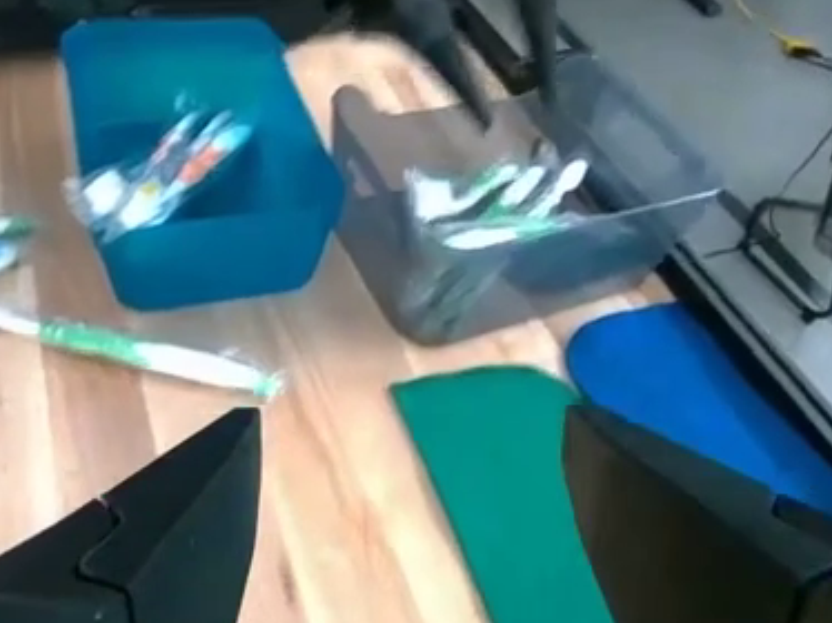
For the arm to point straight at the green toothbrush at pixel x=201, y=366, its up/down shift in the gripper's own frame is 0.10 m down.
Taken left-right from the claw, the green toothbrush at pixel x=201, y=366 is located 0.09 m to the left.
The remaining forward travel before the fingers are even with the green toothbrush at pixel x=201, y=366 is 0.23 m.
